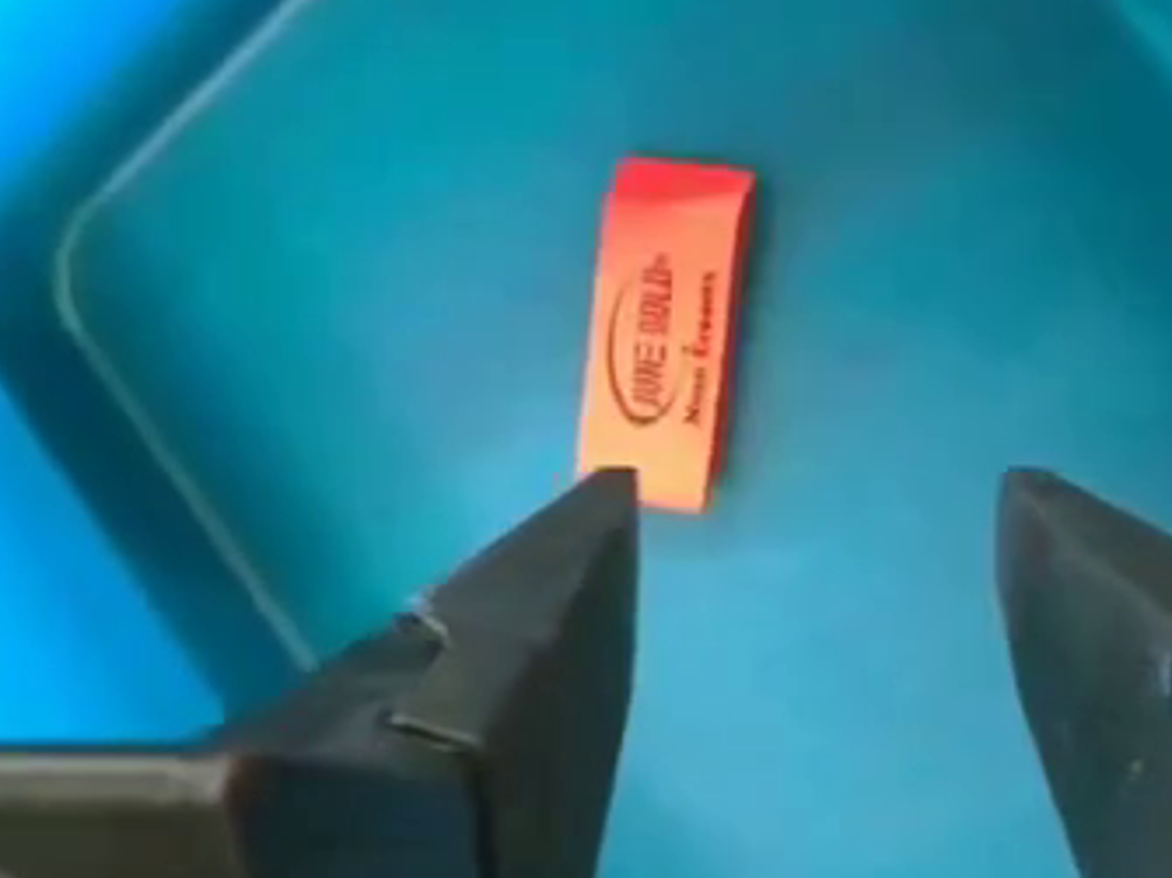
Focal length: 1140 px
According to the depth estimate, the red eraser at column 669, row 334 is 16 cm from the camera.
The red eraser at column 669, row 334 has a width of 2 cm.
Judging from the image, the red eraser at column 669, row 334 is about 5 cm long.
